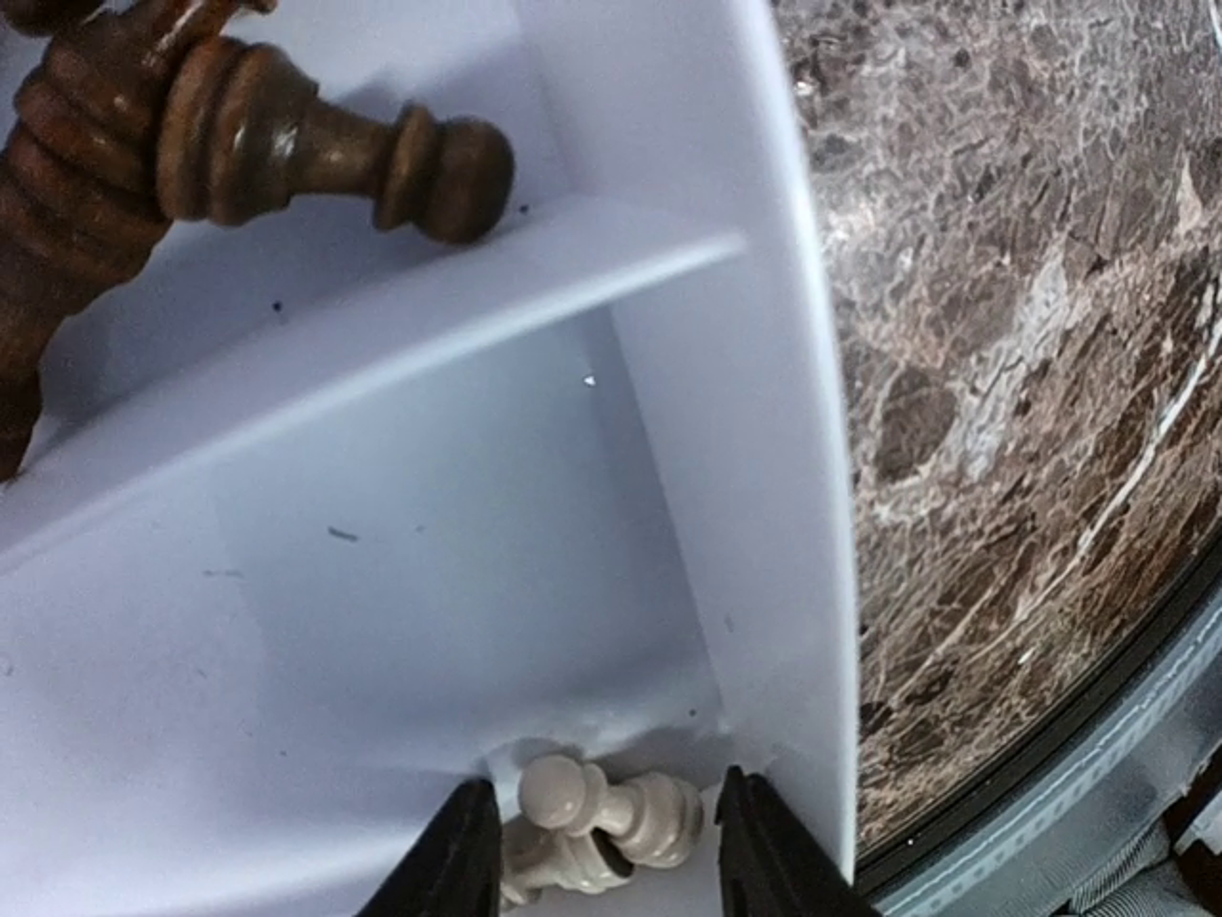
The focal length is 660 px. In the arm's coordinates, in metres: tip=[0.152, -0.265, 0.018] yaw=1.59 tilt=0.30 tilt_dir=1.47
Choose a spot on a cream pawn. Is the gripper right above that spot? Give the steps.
Cream pawn: pixel (621, 820)
Spot straight below the gripper: (610, 808)
Gap right in the picture ≈ 0.000 m
Gap up in the picture ≈ 0.004 m
Picture right, in the arm's axes = (cos(yaw), sin(yaw)) = (cos(1.59), sin(1.59)) = (-0.019, 1.000)
Picture up, in the arm's axes = (-sin(yaw), cos(yaw)) = (-1.000, -0.019)
Move = gap right × picture right + gap up × picture up = 0.000 × (-0.019, 1.000) + 0.004 × (-1.000, -0.019) = (-0.004, 0.000) m
Target = tip + move = (0.152, -0.265) + (-0.004, 0.000) = (0.148, -0.265) m
Distance to move = √((-0.004)² + 0.000²) = 0.004 m
Lined up (within 0.02 m)? 0.004 < 0.02, so yes
